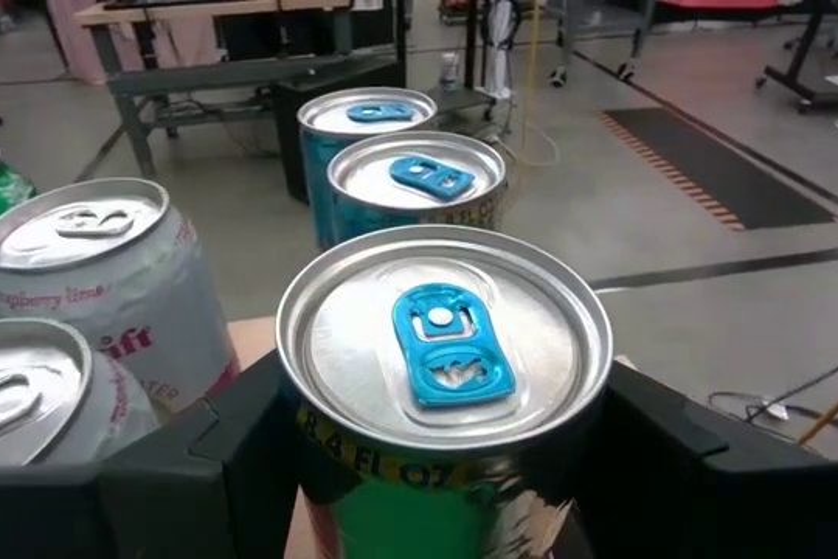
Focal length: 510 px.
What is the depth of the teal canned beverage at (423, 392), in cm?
7.4
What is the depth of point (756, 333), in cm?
163.6
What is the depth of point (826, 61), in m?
3.375
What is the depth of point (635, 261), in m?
1.985
